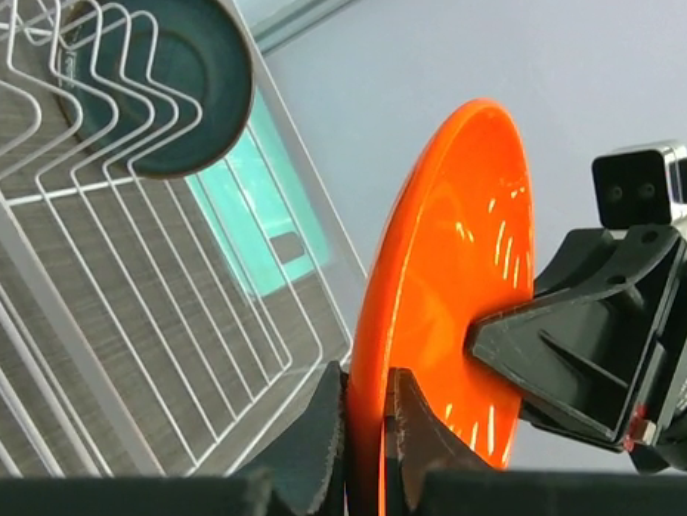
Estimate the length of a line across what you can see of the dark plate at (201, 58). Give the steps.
Actual size ≈ 12.9 cm
Edge pixels: (67, 75), (251, 75)
Size in the image = 251 - 67 = 184 px
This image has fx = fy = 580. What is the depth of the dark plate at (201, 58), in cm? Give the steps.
Distance from the camera = focal length × actual size / size in the image = 580 × 12.9 / 184 = 40.7 cm
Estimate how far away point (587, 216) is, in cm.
69.3
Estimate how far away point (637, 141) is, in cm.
65.9
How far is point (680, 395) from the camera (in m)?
0.269
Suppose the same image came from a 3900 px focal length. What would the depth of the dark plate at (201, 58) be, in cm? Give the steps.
Distance from the camera = focal length × actual size / size in the image = 3900 × 12.9 / 184 = 273.4 cm
